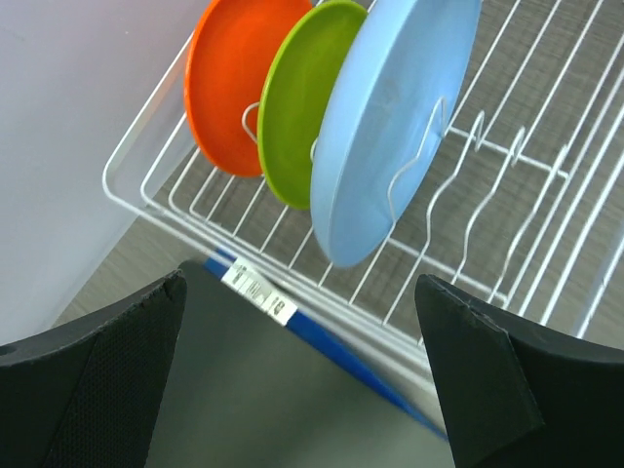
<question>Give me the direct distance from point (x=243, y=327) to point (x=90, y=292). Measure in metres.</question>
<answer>Around 0.170 metres</answer>
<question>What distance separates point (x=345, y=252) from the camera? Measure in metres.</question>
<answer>Around 0.243 metres</answer>
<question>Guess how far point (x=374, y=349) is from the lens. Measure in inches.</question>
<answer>Around 12.3 inches</answer>
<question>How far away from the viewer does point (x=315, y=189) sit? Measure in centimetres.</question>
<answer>Around 18.6 centimetres</answer>
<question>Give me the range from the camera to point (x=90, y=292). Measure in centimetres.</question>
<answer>Around 37.6 centimetres</answer>
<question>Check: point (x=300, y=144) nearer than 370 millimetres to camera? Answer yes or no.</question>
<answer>Yes</answer>
